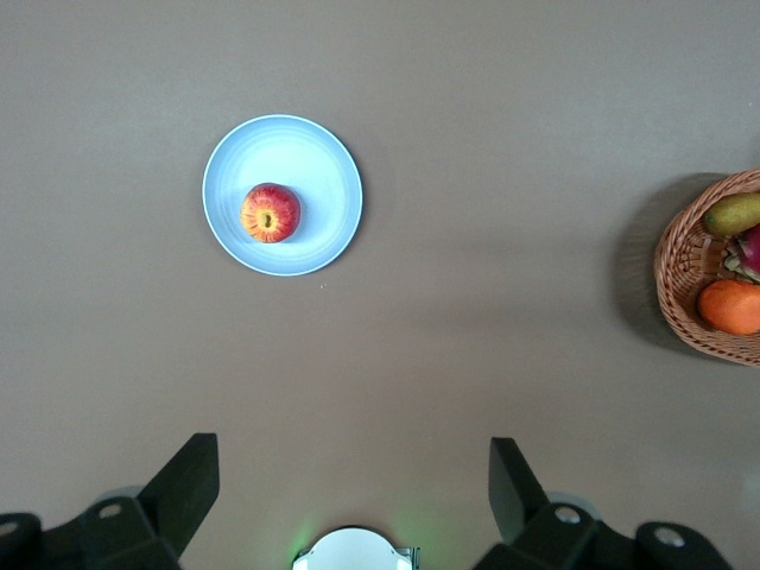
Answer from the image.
| true distance the blue plate @ (289, 151) to the wicker basket @ (690, 254) | 54.8 centimetres |
| the apple_width | 6.8 centimetres |
| width of the blue plate in scene | 19.6 centimetres |
| the blue plate observed depth | 57.6 centimetres |
| the apple @ (270, 213) ↔ the yellow-green fruit @ (732, 214) distance | 56.0 centimetres |
